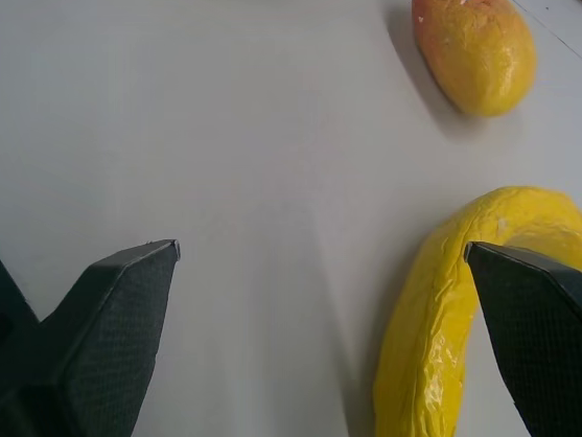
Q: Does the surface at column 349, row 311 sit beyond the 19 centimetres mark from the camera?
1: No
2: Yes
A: 1: No
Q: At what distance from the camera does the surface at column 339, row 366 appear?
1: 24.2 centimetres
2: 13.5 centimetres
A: 2: 13.5 centimetres
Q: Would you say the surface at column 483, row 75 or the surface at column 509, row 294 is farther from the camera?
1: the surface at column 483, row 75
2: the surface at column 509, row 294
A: 1: the surface at column 483, row 75
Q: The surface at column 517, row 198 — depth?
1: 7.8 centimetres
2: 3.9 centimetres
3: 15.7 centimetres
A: 3: 15.7 centimetres
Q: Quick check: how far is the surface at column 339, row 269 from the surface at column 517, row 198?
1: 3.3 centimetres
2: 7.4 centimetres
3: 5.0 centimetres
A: 2: 7.4 centimetres
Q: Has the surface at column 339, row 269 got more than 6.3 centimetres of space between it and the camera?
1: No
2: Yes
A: 2: Yes
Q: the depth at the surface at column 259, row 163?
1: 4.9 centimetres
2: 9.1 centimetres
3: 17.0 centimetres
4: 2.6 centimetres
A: 3: 17.0 centimetres
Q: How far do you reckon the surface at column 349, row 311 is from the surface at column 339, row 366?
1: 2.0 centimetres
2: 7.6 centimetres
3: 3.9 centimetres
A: 1: 2.0 centimetres
